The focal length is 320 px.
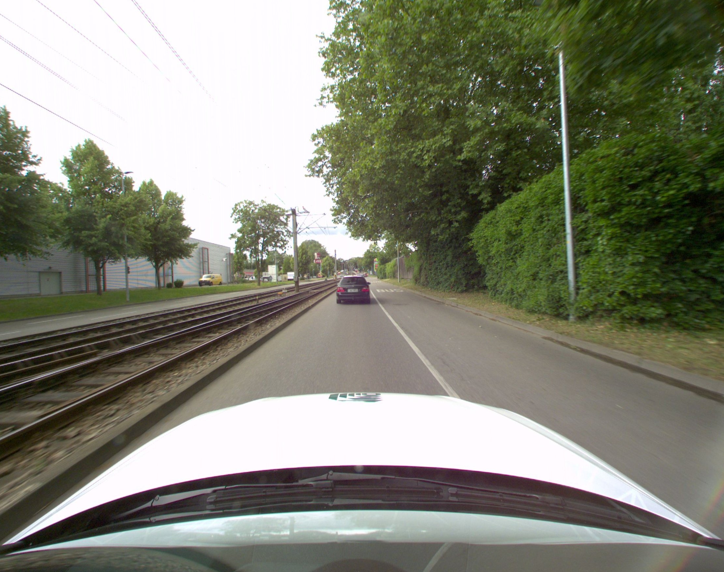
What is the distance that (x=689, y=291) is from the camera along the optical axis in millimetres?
6688

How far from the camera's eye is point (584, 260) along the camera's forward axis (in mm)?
7960

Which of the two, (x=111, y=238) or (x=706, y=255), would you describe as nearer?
(x=706, y=255)

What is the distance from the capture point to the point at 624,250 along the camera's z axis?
6845 mm

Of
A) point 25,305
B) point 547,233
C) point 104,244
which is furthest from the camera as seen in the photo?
point 104,244

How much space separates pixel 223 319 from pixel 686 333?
11.7 meters

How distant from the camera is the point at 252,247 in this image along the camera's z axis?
51.1 meters

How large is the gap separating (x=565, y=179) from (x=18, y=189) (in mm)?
27546

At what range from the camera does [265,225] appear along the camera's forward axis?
175 ft

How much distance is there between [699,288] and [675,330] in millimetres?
1035

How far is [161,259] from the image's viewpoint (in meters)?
35.6

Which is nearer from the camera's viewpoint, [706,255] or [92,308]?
[706,255]

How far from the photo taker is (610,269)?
7023 mm

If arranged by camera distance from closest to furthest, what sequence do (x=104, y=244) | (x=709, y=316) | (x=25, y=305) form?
(x=709, y=316) → (x=25, y=305) → (x=104, y=244)

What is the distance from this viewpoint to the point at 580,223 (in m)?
7.96

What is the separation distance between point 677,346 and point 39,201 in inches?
1113

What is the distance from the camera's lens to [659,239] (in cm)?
651

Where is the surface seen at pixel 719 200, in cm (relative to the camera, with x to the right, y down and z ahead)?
(660, -157, 609)

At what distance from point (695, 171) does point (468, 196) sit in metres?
9.19

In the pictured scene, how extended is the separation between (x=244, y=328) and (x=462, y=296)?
12004mm

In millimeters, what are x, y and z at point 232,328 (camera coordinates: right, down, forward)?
(-3903, 1252, 9422)

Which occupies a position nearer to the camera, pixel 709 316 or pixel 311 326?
pixel 709 316

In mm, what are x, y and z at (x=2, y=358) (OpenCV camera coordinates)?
(-7854, 1561, 6702)
